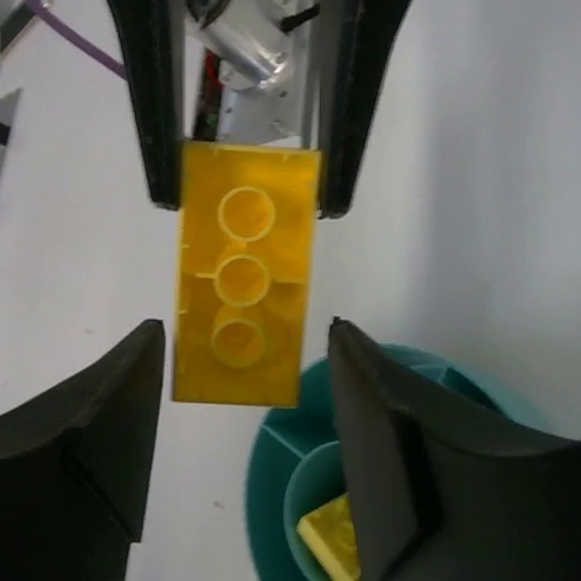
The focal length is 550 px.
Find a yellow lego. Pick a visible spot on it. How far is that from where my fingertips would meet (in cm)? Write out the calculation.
Where the fingertips would meet: pixel (245, 333), depth ≈ 14.9 cm
Yellow lego: pixel (248, 198), depth ≈ 12.4 cm
Forward = object depth - fingertip depth = 12.4 - 14.9 = -2.5 cm
Right of the fingertips ≈ 0.1 cm
Down from the fingertips ≈ -3.4 cm
Straight-line distance = √(forward² + right² + down²) = √((-2.5)² + 0.1² + (-3.4)²) = 4.2 cm
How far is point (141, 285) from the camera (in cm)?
51.4
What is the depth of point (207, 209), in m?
0.125
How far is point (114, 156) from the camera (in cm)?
60.1
